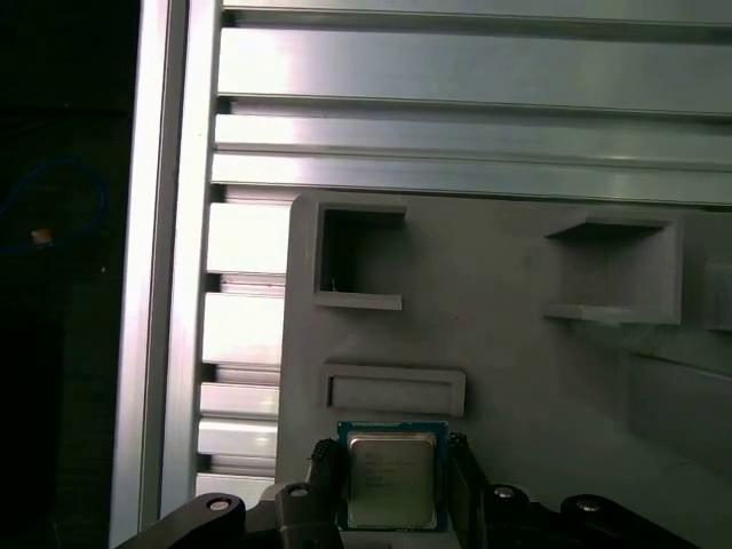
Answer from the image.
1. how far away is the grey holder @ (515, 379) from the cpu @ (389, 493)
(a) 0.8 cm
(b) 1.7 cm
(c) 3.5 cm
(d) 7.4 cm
(d) 7.4 cm
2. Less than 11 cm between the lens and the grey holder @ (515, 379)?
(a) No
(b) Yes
(a) No
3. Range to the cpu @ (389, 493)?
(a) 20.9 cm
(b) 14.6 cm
(b) 14.6 cm
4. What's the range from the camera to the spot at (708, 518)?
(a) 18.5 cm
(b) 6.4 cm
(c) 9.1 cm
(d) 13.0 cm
(a) 18.5 cm
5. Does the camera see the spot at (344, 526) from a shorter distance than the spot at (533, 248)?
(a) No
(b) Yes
(b) Yes
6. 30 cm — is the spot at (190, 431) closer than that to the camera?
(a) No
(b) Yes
(b) Yes
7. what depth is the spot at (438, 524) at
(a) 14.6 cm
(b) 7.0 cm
(a) 14.6 cm
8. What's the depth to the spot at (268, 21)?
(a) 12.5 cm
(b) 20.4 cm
(b) 20.4 cm
